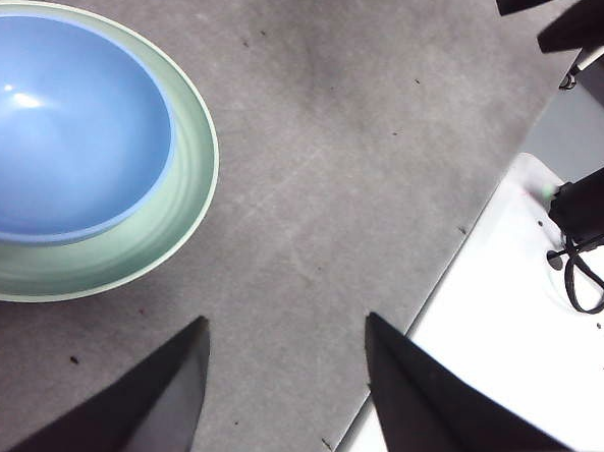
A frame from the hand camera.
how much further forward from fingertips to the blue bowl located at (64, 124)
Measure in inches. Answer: Roughly 7.1 in
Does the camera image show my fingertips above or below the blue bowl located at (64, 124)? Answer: Below
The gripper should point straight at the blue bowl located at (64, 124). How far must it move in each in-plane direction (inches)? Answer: Left 5.4 in / up 1.0 in
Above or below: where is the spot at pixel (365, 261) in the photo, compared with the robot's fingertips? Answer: Above
